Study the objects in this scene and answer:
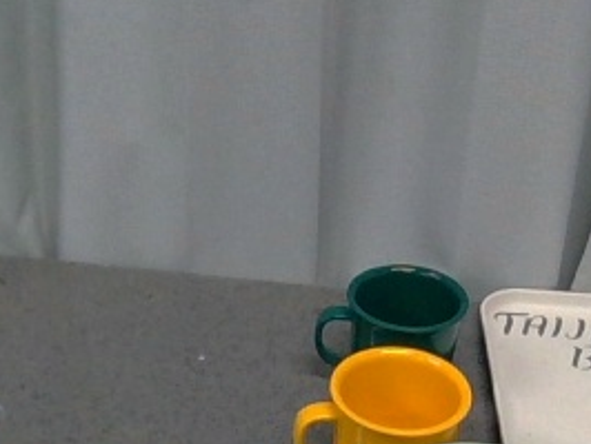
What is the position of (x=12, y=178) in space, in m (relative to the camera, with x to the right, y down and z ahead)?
(-0.218, -0.032, 0.706)

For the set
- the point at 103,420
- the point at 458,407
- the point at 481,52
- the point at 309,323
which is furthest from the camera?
the point at 309,323

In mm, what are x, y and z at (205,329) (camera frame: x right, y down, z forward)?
(-65, 79, 643)

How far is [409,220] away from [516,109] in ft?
0.380

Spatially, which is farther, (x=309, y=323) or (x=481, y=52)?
(x=309, y=323)

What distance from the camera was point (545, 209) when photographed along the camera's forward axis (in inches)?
25.46

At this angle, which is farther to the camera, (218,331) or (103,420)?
(218,331)

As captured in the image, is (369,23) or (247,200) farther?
(247,200)

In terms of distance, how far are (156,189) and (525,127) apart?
0.275m

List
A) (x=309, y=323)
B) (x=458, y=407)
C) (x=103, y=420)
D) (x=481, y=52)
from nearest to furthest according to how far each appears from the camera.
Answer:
(x=458, y=407) → (x=103, y=420) → (x=481, y=52) → (x=309, y=323)

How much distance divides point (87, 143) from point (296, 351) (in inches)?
8.73

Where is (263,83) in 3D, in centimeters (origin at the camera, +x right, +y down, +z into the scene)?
(-2.2, -9.4, 63.3)

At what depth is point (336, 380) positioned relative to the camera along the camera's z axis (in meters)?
0.476

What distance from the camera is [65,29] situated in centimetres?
64.2

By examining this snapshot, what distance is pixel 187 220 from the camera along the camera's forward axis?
0.694 meters

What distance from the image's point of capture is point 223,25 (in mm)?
619

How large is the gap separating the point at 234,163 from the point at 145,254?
0.369ft

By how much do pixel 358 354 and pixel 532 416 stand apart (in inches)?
5.55

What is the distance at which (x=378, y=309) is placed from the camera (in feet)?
1.893

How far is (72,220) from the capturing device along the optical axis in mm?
713

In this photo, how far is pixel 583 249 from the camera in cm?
66.8

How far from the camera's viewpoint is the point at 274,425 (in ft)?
1.786

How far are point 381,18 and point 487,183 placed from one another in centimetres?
13.7
